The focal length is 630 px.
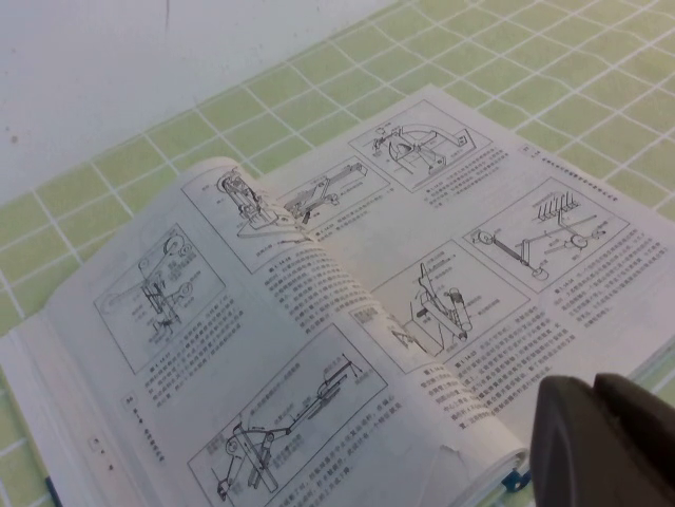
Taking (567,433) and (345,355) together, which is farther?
(345,355)

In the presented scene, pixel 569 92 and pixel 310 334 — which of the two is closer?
pixel 310 334

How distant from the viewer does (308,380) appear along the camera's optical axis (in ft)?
1.029

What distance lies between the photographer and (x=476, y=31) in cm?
61.4

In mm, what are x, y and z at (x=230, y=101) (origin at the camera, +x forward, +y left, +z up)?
(572, 92, 143)

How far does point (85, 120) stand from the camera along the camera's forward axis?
509 millimetres

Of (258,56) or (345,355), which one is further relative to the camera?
(258,56)

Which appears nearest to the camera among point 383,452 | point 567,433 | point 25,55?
point 567,433

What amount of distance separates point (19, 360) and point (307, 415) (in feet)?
0.666

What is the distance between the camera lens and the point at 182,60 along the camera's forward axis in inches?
21.03

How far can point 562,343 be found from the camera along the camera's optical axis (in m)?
0.359

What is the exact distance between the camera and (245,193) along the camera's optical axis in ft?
1.320

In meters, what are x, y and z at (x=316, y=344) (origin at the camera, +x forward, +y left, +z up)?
(0.321, 0.008, -0.042)

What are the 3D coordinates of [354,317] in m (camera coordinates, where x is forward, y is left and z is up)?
(0.327, -0.011, -0.028)

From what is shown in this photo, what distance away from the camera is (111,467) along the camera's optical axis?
341mm

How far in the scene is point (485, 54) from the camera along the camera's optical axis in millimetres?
587

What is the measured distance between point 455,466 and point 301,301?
11.6 cm

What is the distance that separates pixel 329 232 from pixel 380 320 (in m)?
0.117

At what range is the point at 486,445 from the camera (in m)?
0.278

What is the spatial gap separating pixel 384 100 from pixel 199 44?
0.162m

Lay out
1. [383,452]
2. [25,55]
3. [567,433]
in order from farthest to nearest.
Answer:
[25,55]
[383,452]
[567,433]

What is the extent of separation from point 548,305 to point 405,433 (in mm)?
141

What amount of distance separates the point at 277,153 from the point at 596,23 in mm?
334
